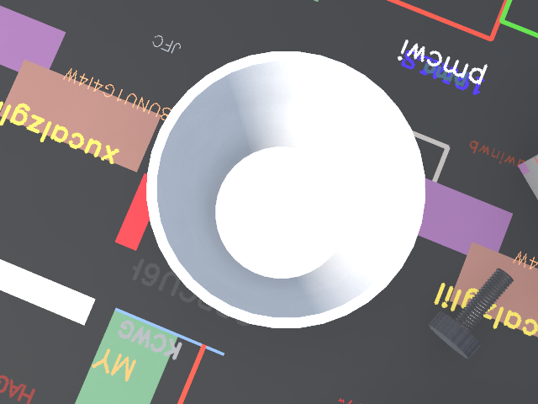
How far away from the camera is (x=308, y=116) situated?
0.289 metres

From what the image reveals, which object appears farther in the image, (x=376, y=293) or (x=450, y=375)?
(x=450, y=375)

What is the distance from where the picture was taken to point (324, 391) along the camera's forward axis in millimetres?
319

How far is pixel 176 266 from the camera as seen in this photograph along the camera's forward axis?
9.48 inches

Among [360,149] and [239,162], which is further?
[239,162]

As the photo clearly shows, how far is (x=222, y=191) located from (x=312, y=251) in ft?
0.138

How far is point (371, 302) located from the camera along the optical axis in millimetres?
323

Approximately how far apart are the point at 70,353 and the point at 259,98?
128mm

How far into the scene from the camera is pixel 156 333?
32.1cm

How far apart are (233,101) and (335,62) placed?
39mm

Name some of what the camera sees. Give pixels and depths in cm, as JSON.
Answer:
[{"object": "cup", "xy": [286, 189], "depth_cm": 32.3}]

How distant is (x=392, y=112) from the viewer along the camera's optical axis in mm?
246

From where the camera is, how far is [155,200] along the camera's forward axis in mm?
243

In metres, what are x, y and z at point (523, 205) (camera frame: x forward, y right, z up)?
(0.327, 0.101, -0.002)

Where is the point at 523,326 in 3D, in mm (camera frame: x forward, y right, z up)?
(322, 99, -48)

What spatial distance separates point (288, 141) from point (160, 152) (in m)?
0.085

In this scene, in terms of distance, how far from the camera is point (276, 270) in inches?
12.59

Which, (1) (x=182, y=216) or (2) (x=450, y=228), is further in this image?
(2) (x=450, y=228)
